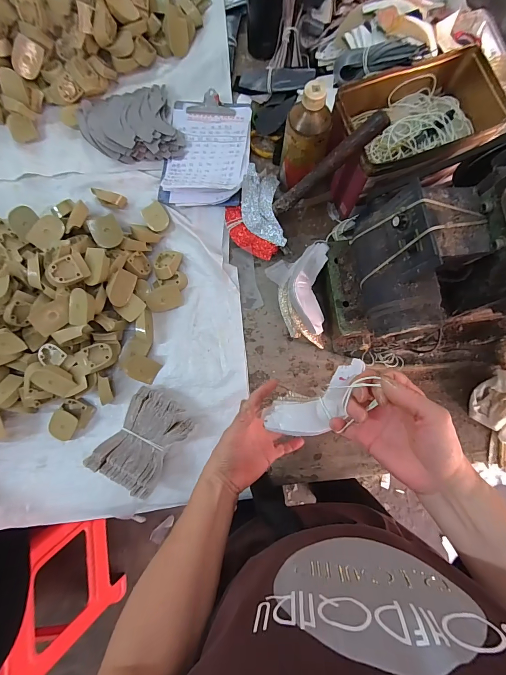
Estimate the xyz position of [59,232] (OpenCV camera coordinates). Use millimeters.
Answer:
(-318, -173, 535)

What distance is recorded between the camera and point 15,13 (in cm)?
57.0

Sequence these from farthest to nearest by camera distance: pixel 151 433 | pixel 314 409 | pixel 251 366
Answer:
pixel 251 366 > pixel 151 433 > pixel 314 409

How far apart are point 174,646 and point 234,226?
543 millimetres

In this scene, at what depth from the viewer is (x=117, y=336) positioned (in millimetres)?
525

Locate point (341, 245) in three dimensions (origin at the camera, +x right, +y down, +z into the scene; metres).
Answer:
(0.138, -0.142, 0.505)

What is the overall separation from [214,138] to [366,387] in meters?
0.538

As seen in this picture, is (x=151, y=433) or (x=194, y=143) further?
(x=194, y=143)

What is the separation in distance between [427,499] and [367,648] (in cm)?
15.5

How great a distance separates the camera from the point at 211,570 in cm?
32.5

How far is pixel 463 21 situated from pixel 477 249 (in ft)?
4.188

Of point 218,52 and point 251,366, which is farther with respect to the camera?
point 218,52

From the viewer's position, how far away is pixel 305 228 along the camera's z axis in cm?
59.3

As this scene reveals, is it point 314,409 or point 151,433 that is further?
point 151,433

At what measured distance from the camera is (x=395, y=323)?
0.404m

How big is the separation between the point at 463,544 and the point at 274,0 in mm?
821

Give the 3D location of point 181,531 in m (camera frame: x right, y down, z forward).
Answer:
(-0.075, 0.202, 0.340)

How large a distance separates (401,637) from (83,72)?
0.873 metres

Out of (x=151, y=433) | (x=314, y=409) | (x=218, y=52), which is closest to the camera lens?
(x=314, y=409)

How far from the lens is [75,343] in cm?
50.3

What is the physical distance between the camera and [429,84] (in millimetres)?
519

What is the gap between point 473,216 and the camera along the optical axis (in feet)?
1.198

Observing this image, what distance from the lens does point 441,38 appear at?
600 mm
